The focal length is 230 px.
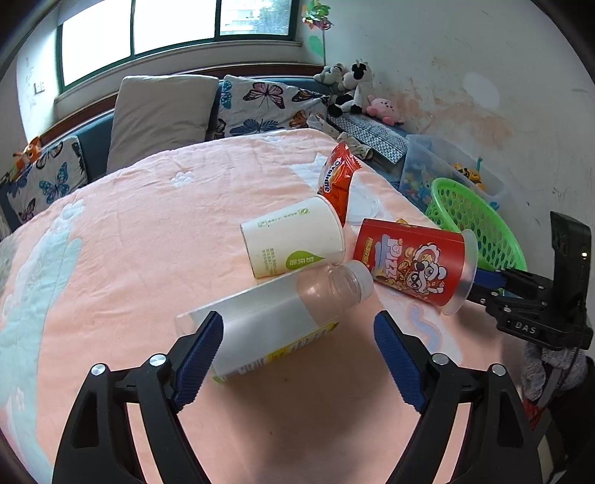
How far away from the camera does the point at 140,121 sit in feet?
2.304

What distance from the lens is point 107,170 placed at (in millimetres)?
740

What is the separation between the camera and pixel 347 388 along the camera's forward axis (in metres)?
0.160

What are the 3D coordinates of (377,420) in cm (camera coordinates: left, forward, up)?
(-6.5, 14.1, -13.6)

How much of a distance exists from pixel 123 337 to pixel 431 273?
0.958ft

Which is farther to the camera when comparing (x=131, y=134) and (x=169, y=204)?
(x=131, y=134)

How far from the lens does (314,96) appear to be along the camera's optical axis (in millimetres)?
1045

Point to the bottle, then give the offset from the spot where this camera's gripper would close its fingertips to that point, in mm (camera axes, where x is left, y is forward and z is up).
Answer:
[275,317], offset (15, 30, -11)

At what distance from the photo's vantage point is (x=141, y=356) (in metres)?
0.156

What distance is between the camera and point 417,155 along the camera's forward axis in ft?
2.467

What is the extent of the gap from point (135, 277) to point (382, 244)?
25.9cm

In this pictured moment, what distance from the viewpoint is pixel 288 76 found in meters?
1.080

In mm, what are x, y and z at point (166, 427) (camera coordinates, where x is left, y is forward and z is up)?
(34, 39, -45)

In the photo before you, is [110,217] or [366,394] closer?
[366,394]

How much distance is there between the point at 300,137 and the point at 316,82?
38.73 inches

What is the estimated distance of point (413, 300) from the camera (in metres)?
0.222

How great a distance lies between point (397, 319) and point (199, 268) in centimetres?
20.8
